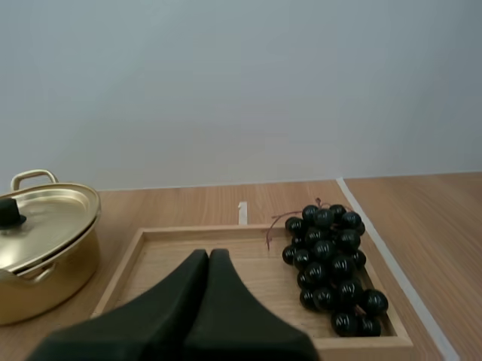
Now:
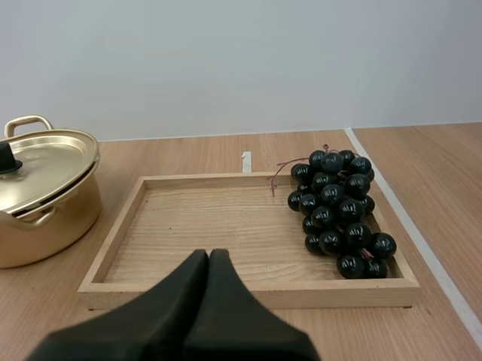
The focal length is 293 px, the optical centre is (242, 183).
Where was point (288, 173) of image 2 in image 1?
[283, 226]
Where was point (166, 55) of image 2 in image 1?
[168, 112]
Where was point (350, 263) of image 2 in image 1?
[344, 321]
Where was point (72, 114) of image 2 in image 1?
[76, 165]
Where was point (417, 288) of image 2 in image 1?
[411, 347]
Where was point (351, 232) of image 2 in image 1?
[343, 289]
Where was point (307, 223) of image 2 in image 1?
[301, 278]
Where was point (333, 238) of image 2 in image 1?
[326, 295]
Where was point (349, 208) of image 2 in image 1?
[341, 265]
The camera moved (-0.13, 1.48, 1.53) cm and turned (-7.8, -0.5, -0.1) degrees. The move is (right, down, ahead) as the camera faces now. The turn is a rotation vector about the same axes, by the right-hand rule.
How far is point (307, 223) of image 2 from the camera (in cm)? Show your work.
Same point in image 1: (301, 278)
Lens distortion: small
Without the rotation = (301, 278) rotated by (7.8, 0.5, 0.1) degrees = (302, 236)
Parallax in y = 236 - 223 = 13 px
Pixels from centre = 236 - 183 = 53 px
Depth = (focal length * move down - pixels from centre * move ahead) / parallax = (293 * 1.48 - 53 * 1.53) / 13 = (433.64 - 81.09) / 13 = 352.55 / 13 = 27.1 cm
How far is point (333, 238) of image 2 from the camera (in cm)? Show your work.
Same point in image 1: (326, 295)
Lens distortion: small
Without the rotation = (326, 295) rotated by (7.8, 0.5, 0.1) degrees = (325, 252)
Parallax in y = 252 - 238 = 14 px
Pixels from centre = 252 - 183 = 69 px
Depth = (focal length * move down - pixels from centre * move ahead) / parallax = (293 * 1.48 - 69 * 1.53) / 14 = (433.64 - 105.57) / 14 = 328.07 / 14 = 23.4 cm
